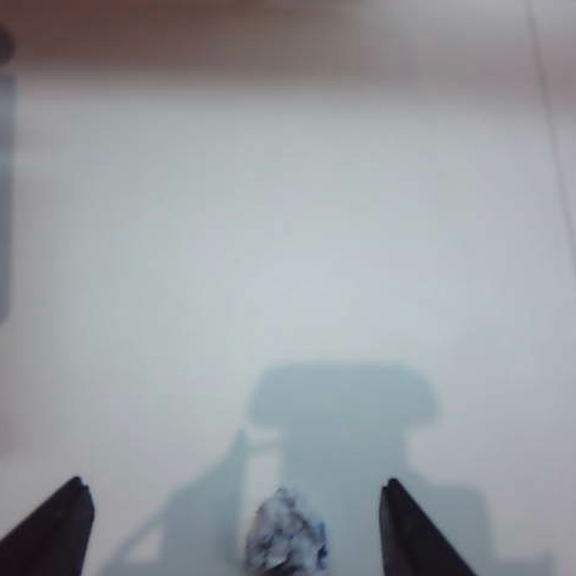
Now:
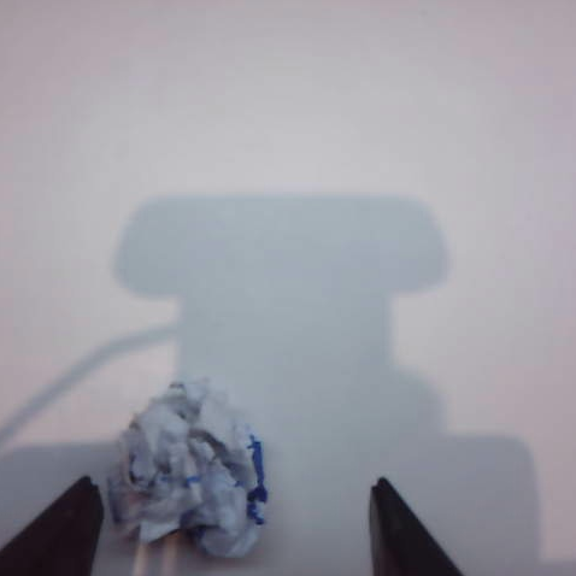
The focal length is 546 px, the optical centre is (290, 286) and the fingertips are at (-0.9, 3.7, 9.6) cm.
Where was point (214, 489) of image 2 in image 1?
[302, 545]
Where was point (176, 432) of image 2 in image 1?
[284, 512]
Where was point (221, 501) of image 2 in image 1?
[305, 552]
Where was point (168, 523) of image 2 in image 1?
[281, 558]
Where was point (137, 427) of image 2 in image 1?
[263, 509]
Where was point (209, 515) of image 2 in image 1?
[298, 559]
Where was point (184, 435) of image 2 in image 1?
[288, 514]
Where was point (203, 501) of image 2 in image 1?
[296, 550]
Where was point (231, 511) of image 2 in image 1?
[310, 557]
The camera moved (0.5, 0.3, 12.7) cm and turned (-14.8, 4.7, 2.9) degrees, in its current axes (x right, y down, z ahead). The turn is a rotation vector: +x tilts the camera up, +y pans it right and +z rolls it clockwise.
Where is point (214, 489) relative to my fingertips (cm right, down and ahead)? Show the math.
Match in image 1: (302, 545)
Lens distortion: small
Corrected for the turn = (302, 545) rotated by (14.8, -4.7, -2.9) degrees = (266, 388)
Shift in y = 388 - 489 = -101 px
Pixels from centre = 388 - 286 = 102 px
Depth = (focal length × move down - pixels from centre × move ahead) / shift = (546 × 0.3 - 102 × 12.7) / (-101) = (163.8 - 1295.4) / (-101) = -1131.6 / (-101) = 11.2 cm
Right of the camera = (x - centre x) × depth / focal length = (214 - 290) × 11.2 / 546 = -1.6 cm
Down from the camera = (y - centre y) × depth / focal length = (489 - 286) × 11.2 / 546 = 4.2 cm
From the fingertips = (right, down, depth) - fingertips = (-1.6, 4.2, 11.2) - (-0.9, 3.7, 9.6) = (-0.7, 0.5, 1.6) cm
Between the fingers? maybe
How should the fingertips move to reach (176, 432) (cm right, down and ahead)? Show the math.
Match in image 1: (284, 512)
Lens distortion: small
Corrected for the turn = (284, 512) rotated by (14.8, -4.7, -2.9) degrees = (248, 361)
Shift in x = 248 - 176 = 72 px
Pixels from centre = 248 - 290 = -42 px
Depth = (focal length × move right - pixels from centre × move ahead) / shift = (546 × 0.5 - (-42) × 12.7) / 72 = (273 - (-533.4)) / 72 = 806.4 / 72 = 11.2 cm
Right of the camera = (x - centre x) × depth / focal length = (176 - 290) × 11.2 / 546 = -2.3 cm
Down from the camera = (y - centre y) × depth / focal length = (432 - 286) × 11.2 / 546 = 3.0 cm
From the fingertips = (right, down, depth) - fingertips = (-2.3, 3.0, 11.2) - (-0.9, 3.7, 9.6) = (-1.4, -0.7, 1.6) cm
Between the fingers? no
